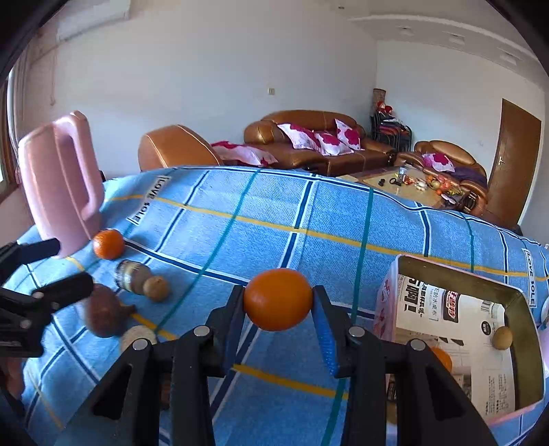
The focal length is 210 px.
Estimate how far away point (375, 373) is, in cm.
5.0
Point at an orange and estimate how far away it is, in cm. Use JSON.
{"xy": [277, 296], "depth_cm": 10.3}
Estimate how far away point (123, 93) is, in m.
1.23
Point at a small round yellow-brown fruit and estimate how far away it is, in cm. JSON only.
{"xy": [157, 290], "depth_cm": 17.1}
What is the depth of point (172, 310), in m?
0.17
